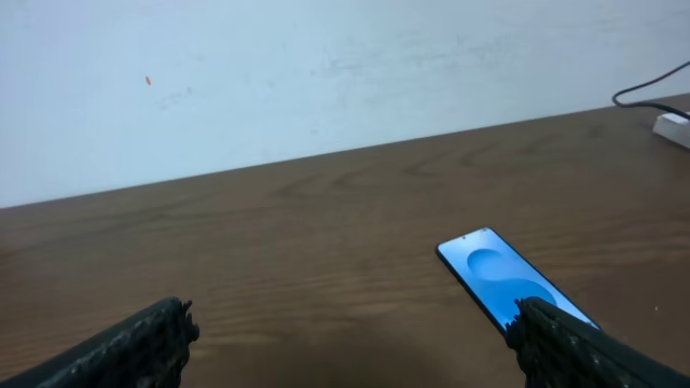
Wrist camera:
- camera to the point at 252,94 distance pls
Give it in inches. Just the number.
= 21.7
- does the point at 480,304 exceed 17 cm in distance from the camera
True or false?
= true
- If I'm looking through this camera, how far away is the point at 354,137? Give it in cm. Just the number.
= 62.1
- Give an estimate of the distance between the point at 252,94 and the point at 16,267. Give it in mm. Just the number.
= 392
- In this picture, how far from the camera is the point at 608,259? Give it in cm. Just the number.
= 36.6
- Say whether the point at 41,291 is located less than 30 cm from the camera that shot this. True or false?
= false
